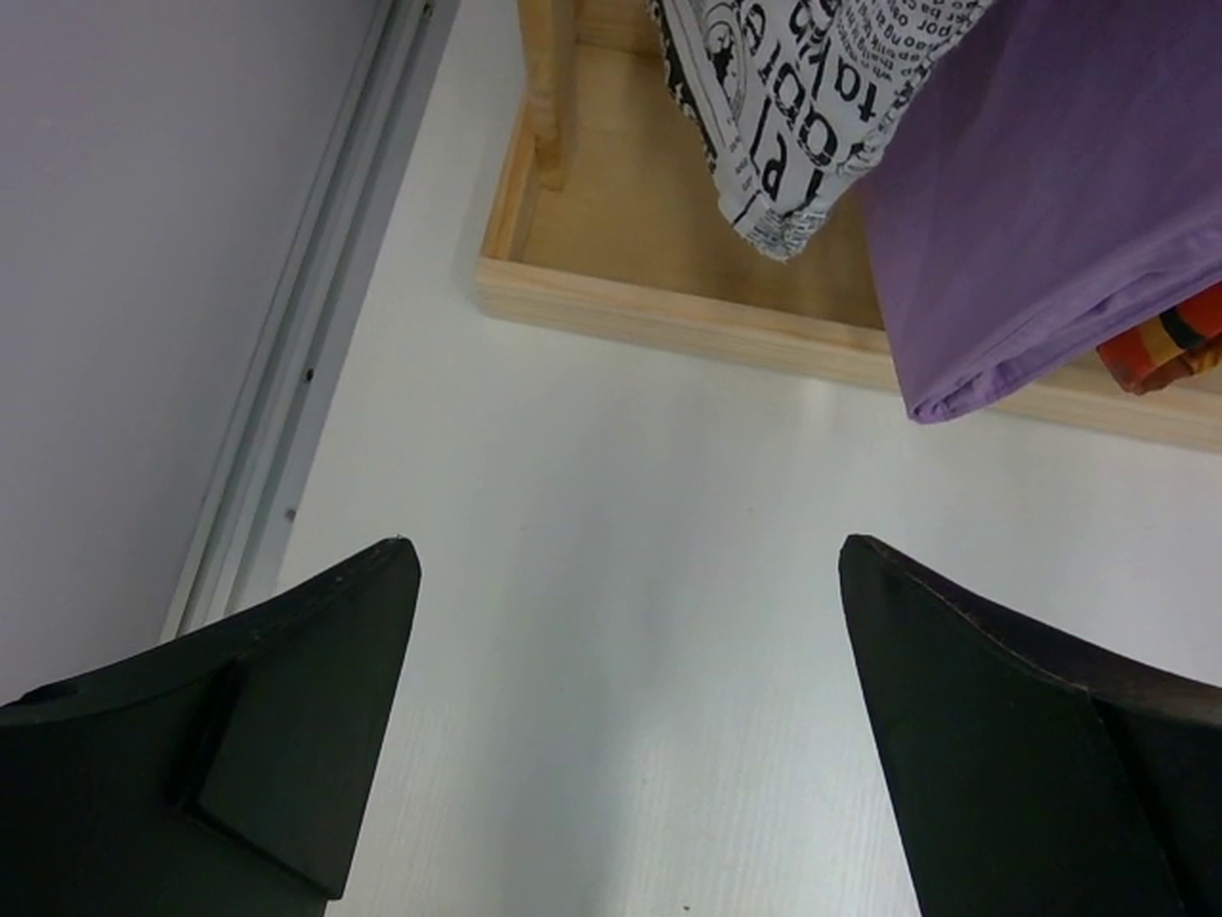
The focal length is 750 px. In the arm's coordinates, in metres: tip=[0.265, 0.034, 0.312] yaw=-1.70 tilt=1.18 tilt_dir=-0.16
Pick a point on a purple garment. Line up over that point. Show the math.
Purple garment: pixel (1041, 195)
Going straight down, the gripper lands at: (603, 647)
Offset right in the picture: about 0.148 m
Offset up in the picture: about 0.137 m
Picture right, in the arm's axes = (cos(yaw), sin(yaw)) = (cos(-1.70), sin(-1.70)) = (-0.129, -0.992)
Picture up, in the arm's axes = (-sin(yaw), cos(yaw)) = (0.992, -0.129)
Move = offset right * picture right + offset up * picture up = 0.148 * (-0.129, -0.992) + 0.137 * (0.992, -0.129) = (0.117, -0.164) m
New position = tip + move = (0.265, 0.034) + (0.117, -0.164) = (0.382, -0.130) m
Length of the move = sqrt(0.117^2 + (-0.164)^2) = 0.201 m
Lined up before moving (within 0.02 m)? 0.201 >= 0.02, so no
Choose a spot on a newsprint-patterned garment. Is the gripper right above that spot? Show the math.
Newsprint-patterned garment: pixel (795, 52)
Going straight down, the gripper lands at: (603, 647)
Offset right in the picture: about 0.064 m
Offset up in the picture: about 0.195 m
Picture right, in the arm's axes = (cos(yaw), sin(yaw)) = (cos(-1.70), sin(-1.70)) = (-0.129, -0.992)
Picture up, in the arm's axes = (-sin(yaw), cos(yaw)) = (0.992, -0.129)
Move = offset right * picture right + offset up * picture up = 0.064 * (-0.129, -0.992) + 0.195 * (0.992, -0.129) = (0.185, -0.089) m
New position = tip + move = (0.265, 0.034) + (0.185, -0.089) = (0.450, -0.055) m
Length of the move = sqrt(0.185^2 + (-0.089)^2) = 0.205 m
Lined up (within 0.02 m)? 0.205 >= 0.02, so no
